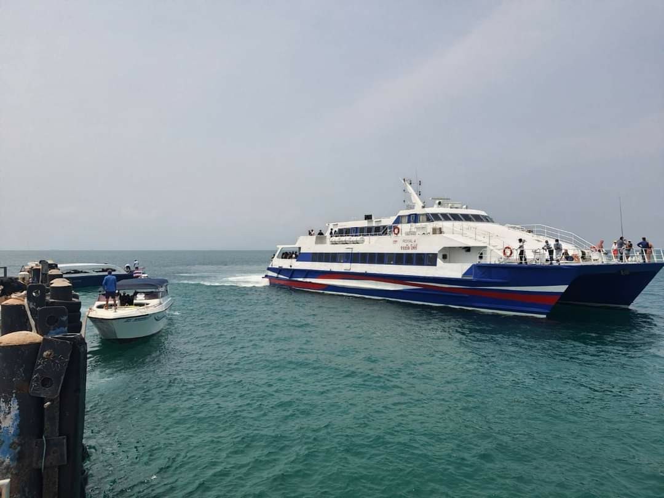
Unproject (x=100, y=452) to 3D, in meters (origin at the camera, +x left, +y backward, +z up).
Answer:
(5.51, -8.96, -4.84)

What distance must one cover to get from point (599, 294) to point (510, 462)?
23.9 metres

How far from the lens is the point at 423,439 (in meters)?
9.70

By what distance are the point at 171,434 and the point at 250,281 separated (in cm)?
4180

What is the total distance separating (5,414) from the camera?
4898mm

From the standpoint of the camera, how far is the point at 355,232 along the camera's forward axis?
3638cm

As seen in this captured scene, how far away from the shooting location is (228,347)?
1827cm

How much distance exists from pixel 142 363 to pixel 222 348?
3.59 metres

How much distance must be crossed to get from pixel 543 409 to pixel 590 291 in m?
20.0

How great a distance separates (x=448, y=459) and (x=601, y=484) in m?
3.07

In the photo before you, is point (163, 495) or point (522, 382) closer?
point (163, 495)

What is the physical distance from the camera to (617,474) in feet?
27.1

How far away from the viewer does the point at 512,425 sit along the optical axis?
409 inches

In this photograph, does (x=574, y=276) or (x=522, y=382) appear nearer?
(x=522, y=382)

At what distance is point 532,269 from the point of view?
75.7ft

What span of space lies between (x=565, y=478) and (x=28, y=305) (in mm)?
14239

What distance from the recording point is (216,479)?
8.03 metres

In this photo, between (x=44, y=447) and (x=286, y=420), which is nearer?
(x=44, y=447)

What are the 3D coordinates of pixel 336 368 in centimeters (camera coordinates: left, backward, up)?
(-18, -1509, -479)

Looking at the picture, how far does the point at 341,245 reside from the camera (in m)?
35.6

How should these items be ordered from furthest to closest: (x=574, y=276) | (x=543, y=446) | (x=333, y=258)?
(x=333, y=258), (x=574, y=276), (x=543, y=446)

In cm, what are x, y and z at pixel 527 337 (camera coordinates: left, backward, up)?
(-1027, -1975, -463)

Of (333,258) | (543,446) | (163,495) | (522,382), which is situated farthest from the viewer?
(333,258)
